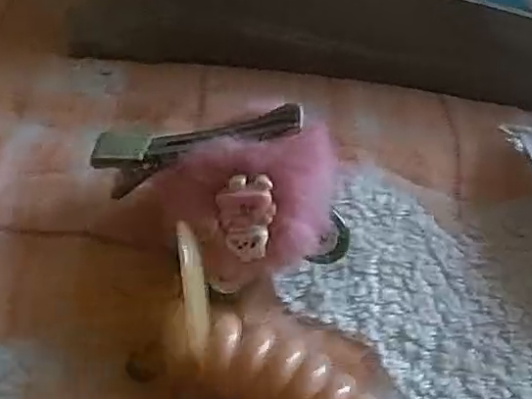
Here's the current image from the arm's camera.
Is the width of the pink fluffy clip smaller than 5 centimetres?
Yes
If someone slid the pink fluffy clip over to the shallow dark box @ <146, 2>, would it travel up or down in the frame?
Up
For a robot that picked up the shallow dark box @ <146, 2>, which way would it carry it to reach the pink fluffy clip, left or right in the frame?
Right
